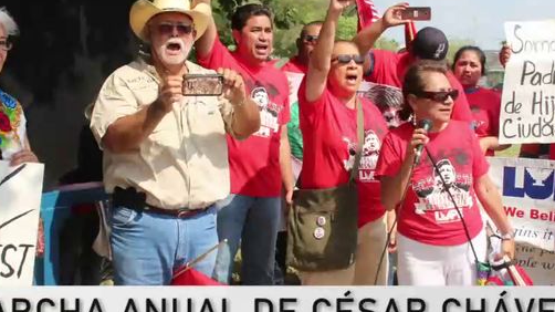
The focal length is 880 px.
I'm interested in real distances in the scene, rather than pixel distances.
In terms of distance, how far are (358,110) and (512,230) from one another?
0.80 metres

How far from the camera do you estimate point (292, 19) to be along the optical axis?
388cm

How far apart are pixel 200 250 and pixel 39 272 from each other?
0.77 metres

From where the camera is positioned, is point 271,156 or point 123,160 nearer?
point 123,160

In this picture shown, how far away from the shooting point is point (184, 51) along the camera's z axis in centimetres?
336

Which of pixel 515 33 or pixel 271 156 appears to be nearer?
pixel 515 33

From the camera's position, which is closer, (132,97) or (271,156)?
(132,97)

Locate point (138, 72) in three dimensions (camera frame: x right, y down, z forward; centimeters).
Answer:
(-53, -32, 337)

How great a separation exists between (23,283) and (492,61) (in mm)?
1948

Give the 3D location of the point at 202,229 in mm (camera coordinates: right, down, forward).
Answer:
(-295, 290, 3490)

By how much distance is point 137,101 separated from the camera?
3333 millimetres

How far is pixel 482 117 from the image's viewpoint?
11.8 feet

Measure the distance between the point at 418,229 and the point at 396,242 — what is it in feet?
0.59

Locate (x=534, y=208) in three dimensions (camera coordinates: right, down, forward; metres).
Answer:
(1.06, 0.22, 3.63)

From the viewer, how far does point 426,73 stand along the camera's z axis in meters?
3.40

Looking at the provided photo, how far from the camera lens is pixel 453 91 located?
11.1 ft

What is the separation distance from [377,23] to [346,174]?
2.24 feet

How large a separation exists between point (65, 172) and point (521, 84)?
80.4 inches

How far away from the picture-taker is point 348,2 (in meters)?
3.33

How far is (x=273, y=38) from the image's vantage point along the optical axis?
12.9 ft

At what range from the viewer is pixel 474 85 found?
11.9ft
